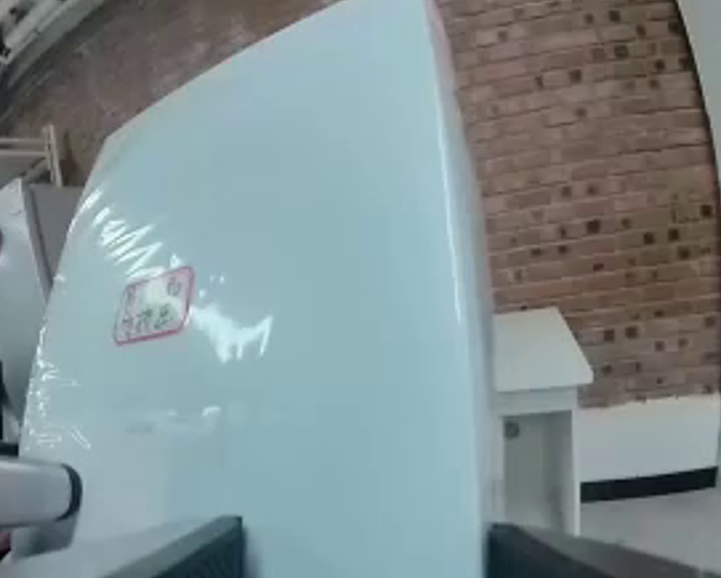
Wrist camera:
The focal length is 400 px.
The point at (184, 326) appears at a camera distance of 13 centimeters.
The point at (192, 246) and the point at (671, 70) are 148 centimeters apart.
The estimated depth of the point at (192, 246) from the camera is 14 centimeters.
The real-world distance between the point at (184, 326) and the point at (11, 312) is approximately 161 centimeters.
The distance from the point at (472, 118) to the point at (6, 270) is 166 centimeters.
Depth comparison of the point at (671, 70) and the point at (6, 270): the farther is the point at (6, 270).
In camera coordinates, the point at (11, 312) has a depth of 119 centimeters.
